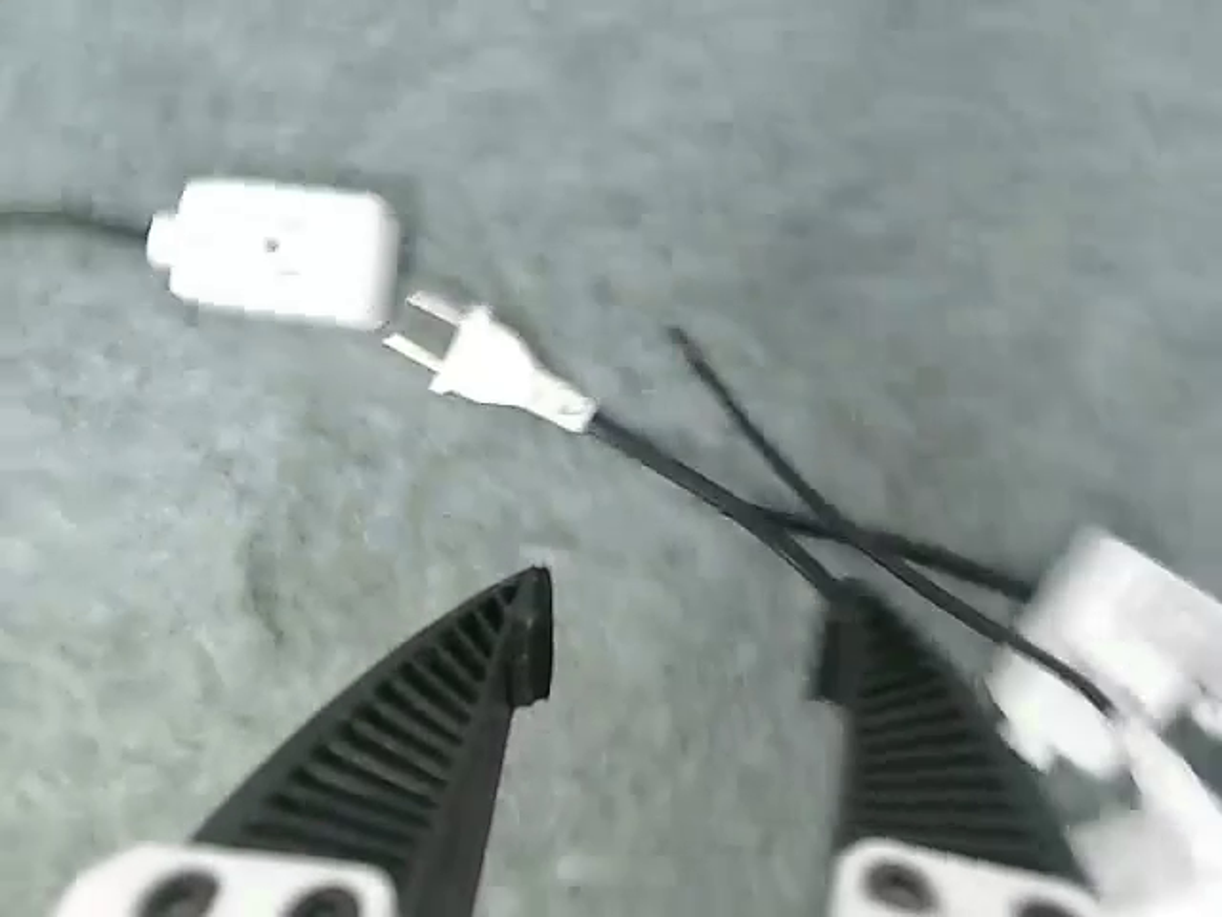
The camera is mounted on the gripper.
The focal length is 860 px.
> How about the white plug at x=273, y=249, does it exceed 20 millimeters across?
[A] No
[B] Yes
B
